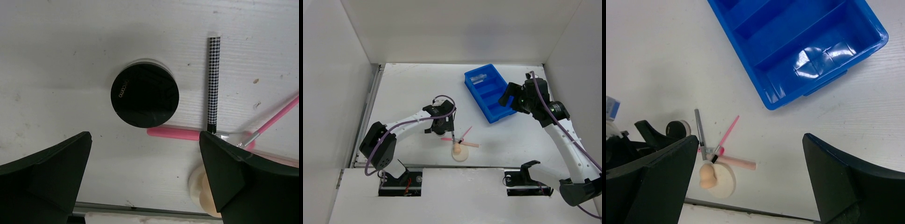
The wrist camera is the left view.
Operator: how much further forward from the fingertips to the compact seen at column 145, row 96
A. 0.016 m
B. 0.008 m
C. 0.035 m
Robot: C. 0.035 m
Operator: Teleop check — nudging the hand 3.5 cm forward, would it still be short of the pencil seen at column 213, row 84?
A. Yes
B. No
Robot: A. Yes
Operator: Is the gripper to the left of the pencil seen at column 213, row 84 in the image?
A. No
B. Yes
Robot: B. Yes
